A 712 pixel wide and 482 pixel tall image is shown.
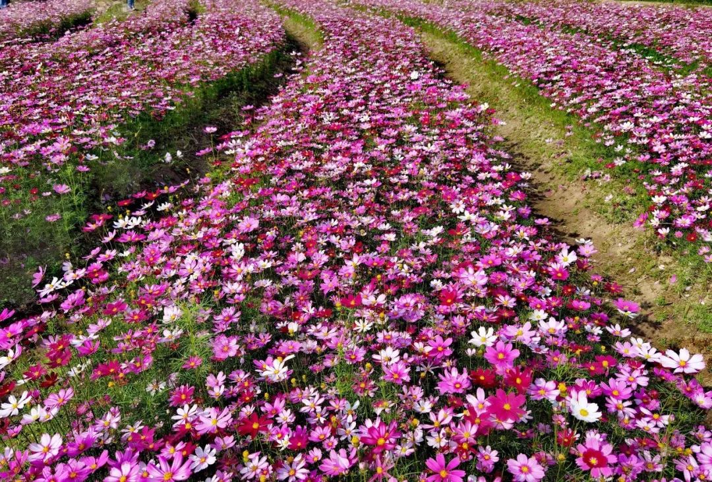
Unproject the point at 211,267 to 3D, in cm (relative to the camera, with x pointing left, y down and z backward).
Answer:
(152, 28, -402)

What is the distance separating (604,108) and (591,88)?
1163 millimetres

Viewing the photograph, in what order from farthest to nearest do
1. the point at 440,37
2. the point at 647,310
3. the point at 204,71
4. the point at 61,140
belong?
the point at 440,37, the point at 204,71, the point at 61,140, the point at 647,310

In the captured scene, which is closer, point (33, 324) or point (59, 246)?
point (33, 324)

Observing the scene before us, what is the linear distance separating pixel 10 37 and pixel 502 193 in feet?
64.2

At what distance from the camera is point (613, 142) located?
6406 millimetres

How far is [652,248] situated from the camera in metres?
4.75

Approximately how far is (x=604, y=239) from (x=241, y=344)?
4898 mm

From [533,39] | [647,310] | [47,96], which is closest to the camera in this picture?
[647,310]

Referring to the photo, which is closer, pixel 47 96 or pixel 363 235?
pixel 363 235

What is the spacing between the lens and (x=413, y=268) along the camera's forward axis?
4.00 metres

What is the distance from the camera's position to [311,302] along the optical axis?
366cm

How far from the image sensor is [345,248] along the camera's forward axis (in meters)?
4.25

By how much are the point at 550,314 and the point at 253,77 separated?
429 inches

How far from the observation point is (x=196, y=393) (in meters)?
2.84

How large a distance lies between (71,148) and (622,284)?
8.09 metres

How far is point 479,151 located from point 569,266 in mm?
2810

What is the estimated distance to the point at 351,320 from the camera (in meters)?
3.44

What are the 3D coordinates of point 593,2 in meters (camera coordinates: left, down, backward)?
(-13.57, -13.66, -21.91)

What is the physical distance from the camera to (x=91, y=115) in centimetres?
708

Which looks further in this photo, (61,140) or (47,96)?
(47,96)

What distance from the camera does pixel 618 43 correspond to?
42.5ft

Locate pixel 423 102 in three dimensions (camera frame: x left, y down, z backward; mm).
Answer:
(-1552, -3179, -8789)
